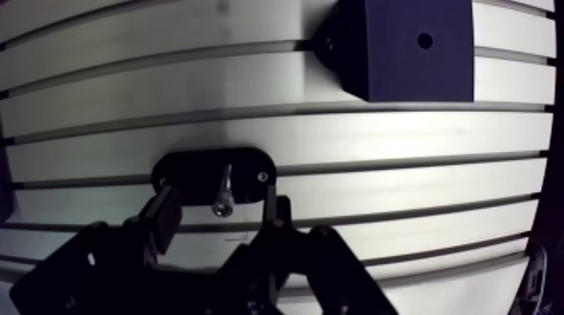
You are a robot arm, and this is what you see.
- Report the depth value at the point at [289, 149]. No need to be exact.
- The camera is 26 centimetres from the point at [289, 149].
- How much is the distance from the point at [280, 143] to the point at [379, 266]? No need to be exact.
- Close to 16 centimetres.
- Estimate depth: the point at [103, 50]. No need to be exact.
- 23 centimetres or so.
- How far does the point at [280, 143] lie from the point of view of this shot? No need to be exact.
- Close to 26 centimetres.
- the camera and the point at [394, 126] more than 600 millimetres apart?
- No.
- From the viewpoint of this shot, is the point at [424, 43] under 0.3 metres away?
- Yes.
